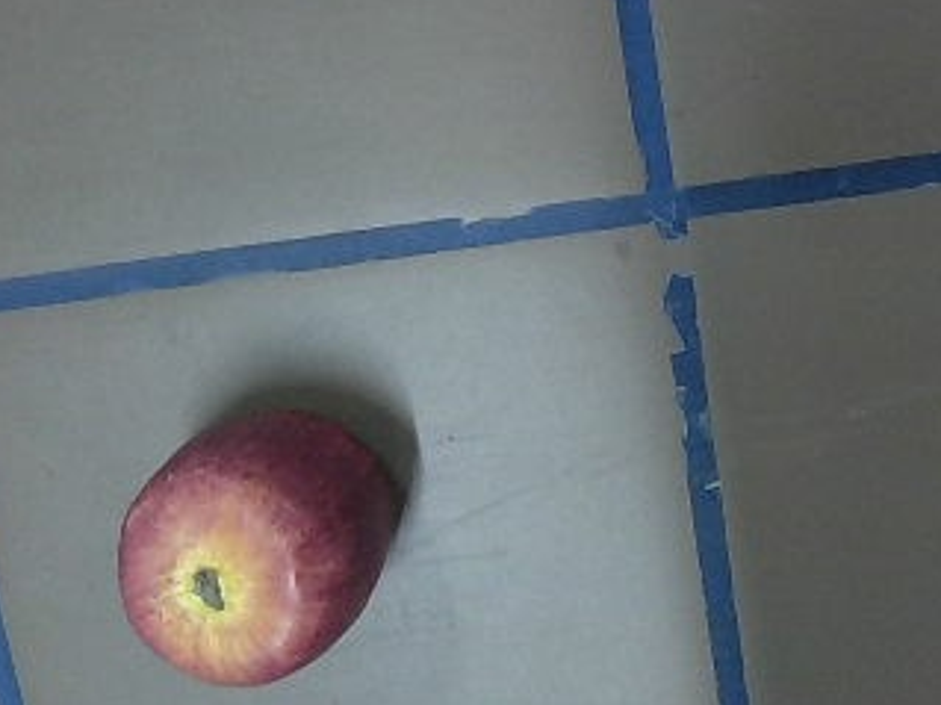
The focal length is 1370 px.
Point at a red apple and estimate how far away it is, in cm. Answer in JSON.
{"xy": [255, 538], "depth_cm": 37.6}
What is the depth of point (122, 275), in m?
0.43
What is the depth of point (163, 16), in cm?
41.1
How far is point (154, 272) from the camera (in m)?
0.43
